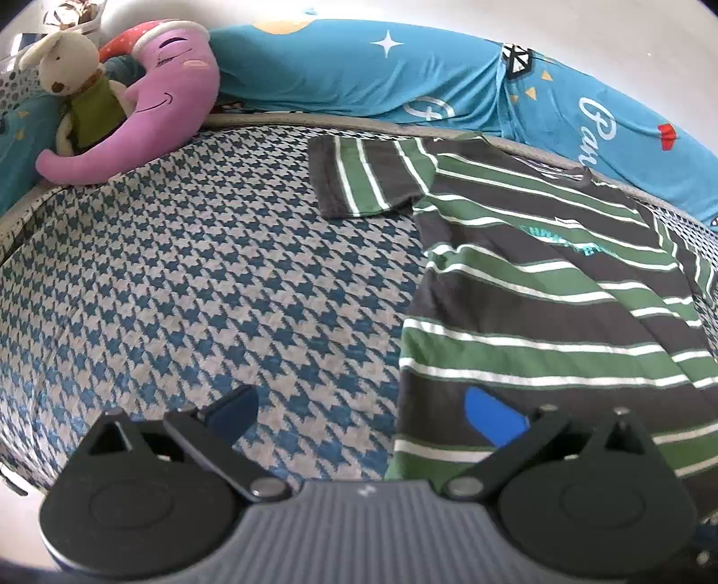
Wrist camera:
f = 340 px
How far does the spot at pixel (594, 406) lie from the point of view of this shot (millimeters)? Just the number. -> 195
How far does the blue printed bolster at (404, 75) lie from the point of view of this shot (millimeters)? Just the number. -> 413
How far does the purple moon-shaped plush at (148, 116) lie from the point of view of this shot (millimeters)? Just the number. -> 303
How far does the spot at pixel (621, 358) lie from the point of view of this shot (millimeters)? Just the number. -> 218
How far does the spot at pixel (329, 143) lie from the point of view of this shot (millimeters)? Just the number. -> 373
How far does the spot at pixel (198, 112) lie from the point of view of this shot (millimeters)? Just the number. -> 352
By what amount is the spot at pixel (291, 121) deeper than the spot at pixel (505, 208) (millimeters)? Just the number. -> 112
